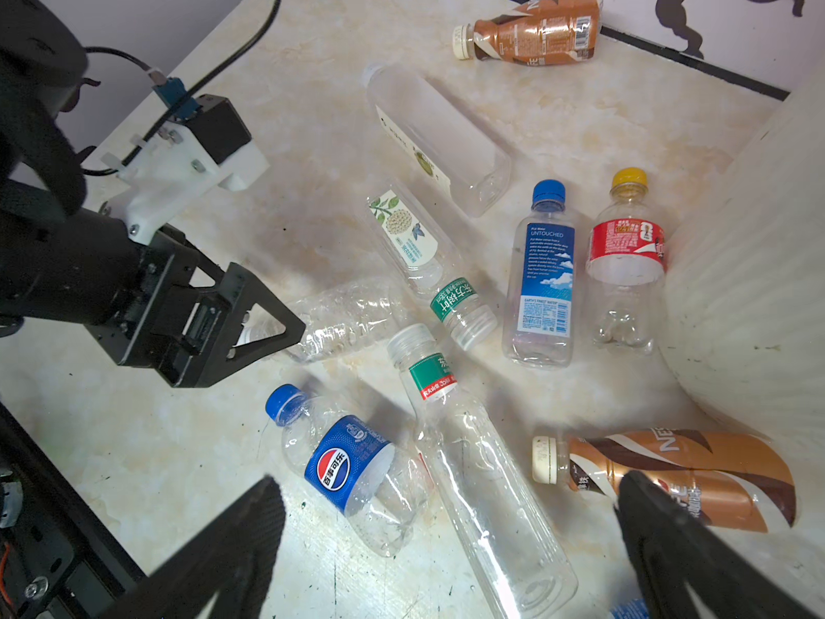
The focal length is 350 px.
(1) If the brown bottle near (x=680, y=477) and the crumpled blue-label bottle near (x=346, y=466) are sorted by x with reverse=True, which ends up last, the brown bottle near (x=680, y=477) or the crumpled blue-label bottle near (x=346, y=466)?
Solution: the crumpled blue-label bottle
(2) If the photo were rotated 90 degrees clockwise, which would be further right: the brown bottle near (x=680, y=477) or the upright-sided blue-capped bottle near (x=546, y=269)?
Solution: the upright-sided blue-capped bottle
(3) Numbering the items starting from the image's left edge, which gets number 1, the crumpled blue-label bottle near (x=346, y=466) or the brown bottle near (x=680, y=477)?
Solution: the crumpled blue-label bottle
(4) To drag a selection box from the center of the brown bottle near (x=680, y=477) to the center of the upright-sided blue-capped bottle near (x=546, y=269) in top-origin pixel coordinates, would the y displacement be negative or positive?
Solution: negative
